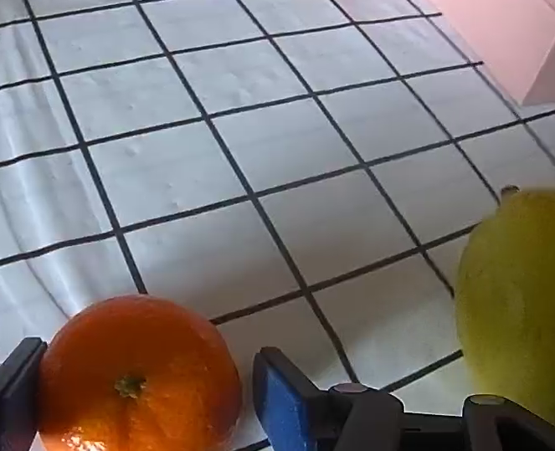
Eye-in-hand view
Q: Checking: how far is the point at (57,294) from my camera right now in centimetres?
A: I'd say 17.4 centimetres.
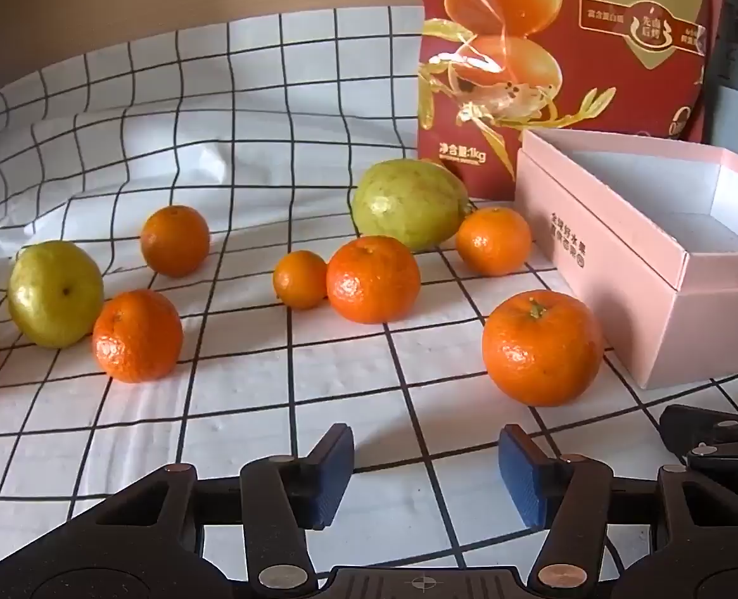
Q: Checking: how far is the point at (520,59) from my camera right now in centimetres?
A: I'd say 30.1 centimetres.
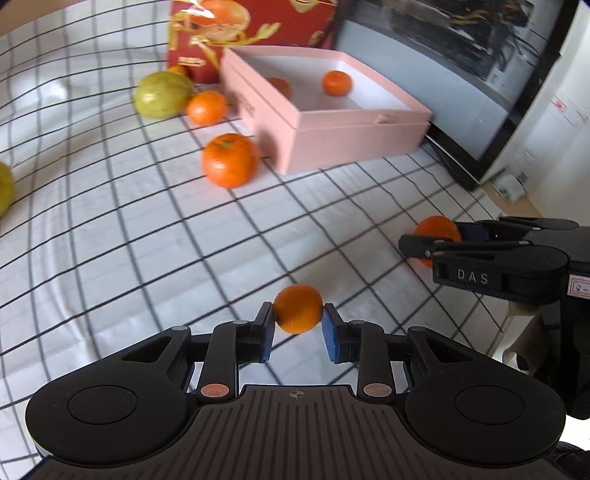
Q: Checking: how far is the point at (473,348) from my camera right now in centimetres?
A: I'd say 18.5 centimetres.
